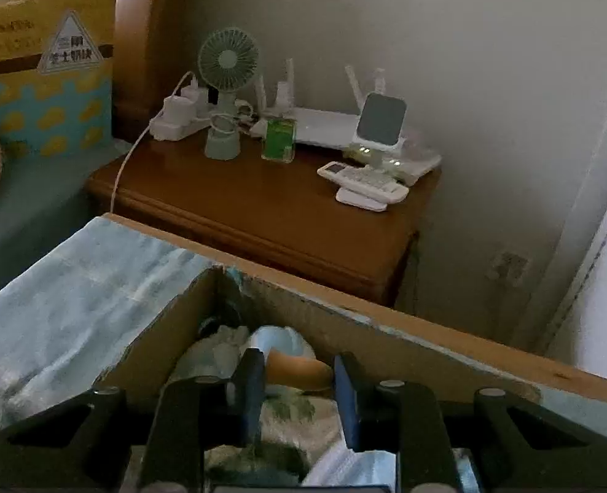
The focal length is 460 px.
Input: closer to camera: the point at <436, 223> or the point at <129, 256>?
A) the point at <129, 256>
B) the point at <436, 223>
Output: A
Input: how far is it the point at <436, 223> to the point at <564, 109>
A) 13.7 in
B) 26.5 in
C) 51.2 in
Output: A
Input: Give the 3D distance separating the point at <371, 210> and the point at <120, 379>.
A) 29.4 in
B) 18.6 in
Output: B
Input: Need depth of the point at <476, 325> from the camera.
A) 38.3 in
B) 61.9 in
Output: A
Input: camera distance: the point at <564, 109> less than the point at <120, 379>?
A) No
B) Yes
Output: A
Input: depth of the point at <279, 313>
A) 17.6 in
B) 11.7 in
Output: B
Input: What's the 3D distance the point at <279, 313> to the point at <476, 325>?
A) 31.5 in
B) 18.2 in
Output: A
